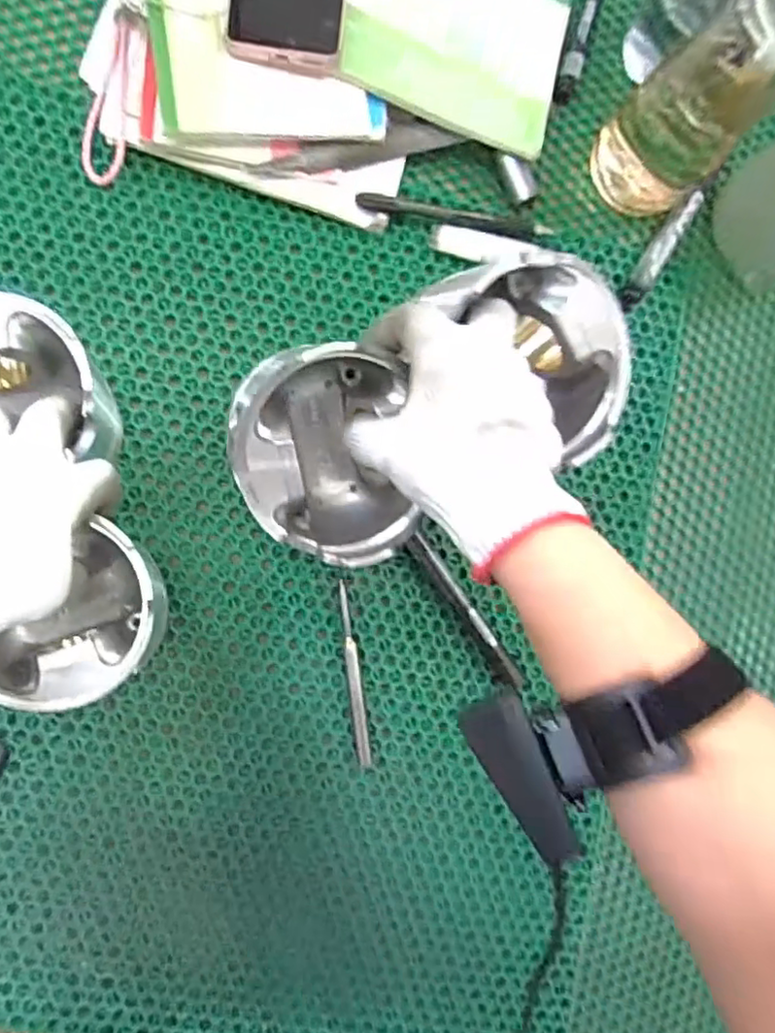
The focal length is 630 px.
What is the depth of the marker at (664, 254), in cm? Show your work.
Edges: (704, 184), (625, 312)
Real span across the view ≈ 11.6 cm
Span in the image = sqrt((704 - 625)^2 + (312 - 184)^2) = 150 px
Distance from the camera = focal length * real span / span in the image = 630 * 11.6 / 150 = 48.7 cm
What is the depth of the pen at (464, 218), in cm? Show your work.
Edges: (356, 199), (550, 234)
Real span across the view ≈ 14.7 cm
Span in the image = sqrt((550 - 356)^2 + (234 - 199)^2) = 197 px
Distance from the camera = focal length * real span / span in the image = 630 * 14.7 / 197 = 47.0 cm
